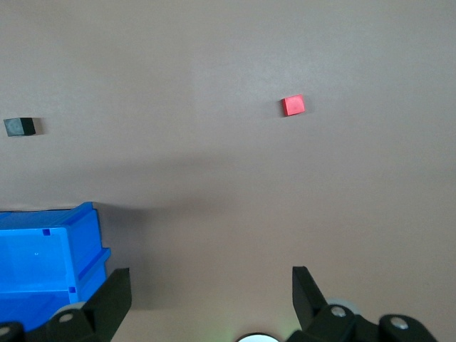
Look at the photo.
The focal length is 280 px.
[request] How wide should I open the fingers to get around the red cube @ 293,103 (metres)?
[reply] Looks like 0.041m.
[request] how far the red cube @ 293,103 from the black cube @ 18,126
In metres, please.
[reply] Best guess: 0.562m.
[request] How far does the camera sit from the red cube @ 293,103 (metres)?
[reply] About 0.552m from the camera.
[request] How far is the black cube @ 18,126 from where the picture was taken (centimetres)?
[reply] Looks like 55.8cm.
